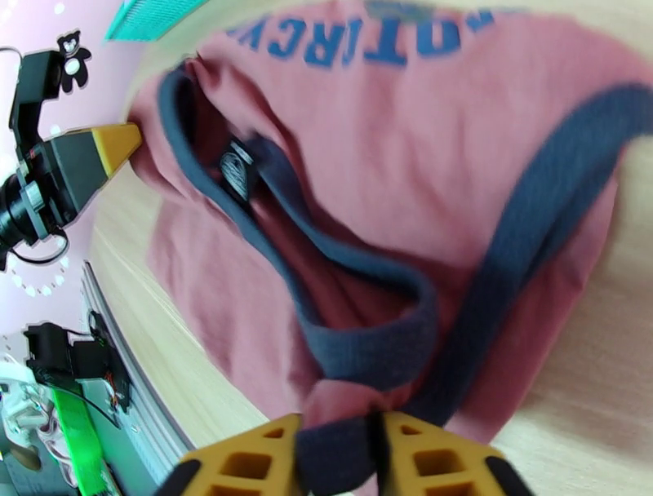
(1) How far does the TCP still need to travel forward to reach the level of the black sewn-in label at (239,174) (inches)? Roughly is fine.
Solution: 5
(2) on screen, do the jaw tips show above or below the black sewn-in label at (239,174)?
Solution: below
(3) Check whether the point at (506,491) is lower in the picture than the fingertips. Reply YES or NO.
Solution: YES
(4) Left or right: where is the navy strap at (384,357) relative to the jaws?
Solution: right
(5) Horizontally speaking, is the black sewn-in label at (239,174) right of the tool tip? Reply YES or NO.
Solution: NO
